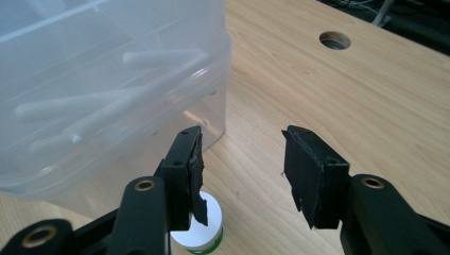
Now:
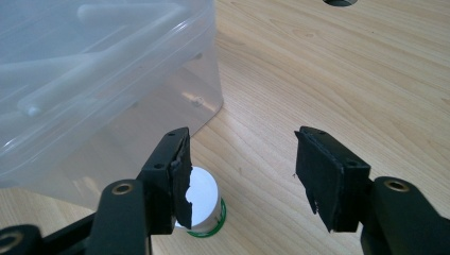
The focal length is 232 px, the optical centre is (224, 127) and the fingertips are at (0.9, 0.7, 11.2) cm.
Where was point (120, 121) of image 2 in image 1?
[140, 147]
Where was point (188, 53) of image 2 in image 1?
[207, 90]
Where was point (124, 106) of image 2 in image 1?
[147, 135]
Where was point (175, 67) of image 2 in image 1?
[194, 102]
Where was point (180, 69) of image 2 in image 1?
[197, 102]
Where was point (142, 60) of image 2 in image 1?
[170, 96]
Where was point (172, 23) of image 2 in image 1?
[198, 67]
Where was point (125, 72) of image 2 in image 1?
[154, 106]
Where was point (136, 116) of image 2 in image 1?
[153, 144]
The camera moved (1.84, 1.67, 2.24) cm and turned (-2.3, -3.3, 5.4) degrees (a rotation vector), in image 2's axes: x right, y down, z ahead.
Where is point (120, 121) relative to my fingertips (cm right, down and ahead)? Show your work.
Match in image 1: (140, 147)
Lens distortion: small
Without the rotation = (140, 147) rotated by (2.3, 3.3, -5.4) degrees = (157, 144)
Disparity in x = 157 - 120 = 37 px
Pixels from centre = 157 - 224 = -67 px
Depth = (focal length × move right - pixels from centre × move ahead) / disparity = (232 × 1.84 - (-67) × 2.24) / 37 = (426.88 - (-150.08)) / 37 = 576.96 / 37 = 15.6 cm
Right of the camera = (x - centre x) × depth / focal length = (120 - 224) × 15.6 / 232 = -7.0 cm
Down from the camera = (y - centre y) × depth / focal length = (121 - 127) × 15.6 / 232 = -0.4 cm
Offset = (right, down, depth) - fingertips = (-7.0, -0.4, 15.6) - (0.9, 0.7, 11.2) = (-7.9, -1.1, 4.4) cm
Between the fingers? no
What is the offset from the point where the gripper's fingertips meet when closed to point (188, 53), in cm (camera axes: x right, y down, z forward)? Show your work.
Match in image 1: (207, 90)
Lens distortion: small
Without the rotation = (207, 90) rotated by (2.3, 3.3, -5.4) degrees = (216, 82)
Disparity in y = 82 - 53 = 29 px
Pixels from centre = 82 - 127 = -45 px
Depth = (focal length × move down - pixels from centre × move ahead) / disparity = (232 × 1.67 - (-45) × 2.24) / 29 = (387.44 - (-100.8)) / 29 = 488.24 / 29 = 16.8 cm
Right of the camera = (x - centre x) × depth / focal length = (188 - 224) × 16.8 / 232 = -2.6 cm
Down from the camera = (y - centre y) × depth / focal length = (53 - 127) × 16.8 / 232 = -5.4 cm
Offset = (right, down, depth) - fingertips = (-2.6, -5.4, 16.8) - (0.9, 0.7, 11.2) = (-3.5, -6.1, 5.6) cm
Between the fingers? no
